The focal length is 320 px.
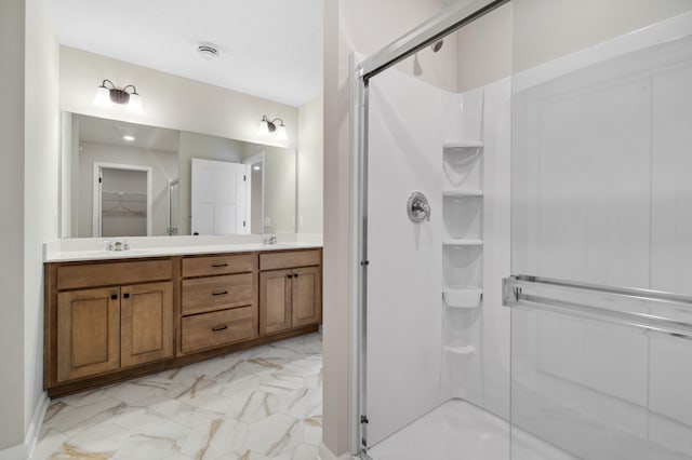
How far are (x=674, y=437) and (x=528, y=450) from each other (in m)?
0.43

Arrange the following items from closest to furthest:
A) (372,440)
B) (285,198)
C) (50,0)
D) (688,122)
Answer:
(688,122) → (372,440) → (50,0) → (285,198)

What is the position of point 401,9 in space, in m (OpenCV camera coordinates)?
(0.29, -1.17, 1.70)

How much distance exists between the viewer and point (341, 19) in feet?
4.71

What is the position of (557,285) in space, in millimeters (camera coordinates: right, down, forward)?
(696, 183, 1061)

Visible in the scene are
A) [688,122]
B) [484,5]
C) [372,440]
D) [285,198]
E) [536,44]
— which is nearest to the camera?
[688,122]

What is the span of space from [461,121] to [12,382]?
2751 millimetres

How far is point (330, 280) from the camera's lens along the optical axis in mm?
1543

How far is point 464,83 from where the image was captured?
2.12 m

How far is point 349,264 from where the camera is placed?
1487 mm

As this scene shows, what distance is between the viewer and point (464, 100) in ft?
6.80

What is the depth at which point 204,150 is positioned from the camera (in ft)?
10.4

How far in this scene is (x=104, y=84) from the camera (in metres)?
2.68

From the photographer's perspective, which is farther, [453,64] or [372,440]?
[453,64]

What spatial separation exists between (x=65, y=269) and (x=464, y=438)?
2.56 meters

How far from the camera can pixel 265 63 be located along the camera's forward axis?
2.80 metres

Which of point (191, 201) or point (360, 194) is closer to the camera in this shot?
point (360, 194)

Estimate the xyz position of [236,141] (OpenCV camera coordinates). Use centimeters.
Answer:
(-115, -92, 337)

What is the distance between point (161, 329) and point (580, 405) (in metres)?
2.52

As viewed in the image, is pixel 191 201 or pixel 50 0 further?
pixel 191 201

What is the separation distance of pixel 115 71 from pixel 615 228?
353cm

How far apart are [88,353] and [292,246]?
1.68 m

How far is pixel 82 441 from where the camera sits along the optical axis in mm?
1669
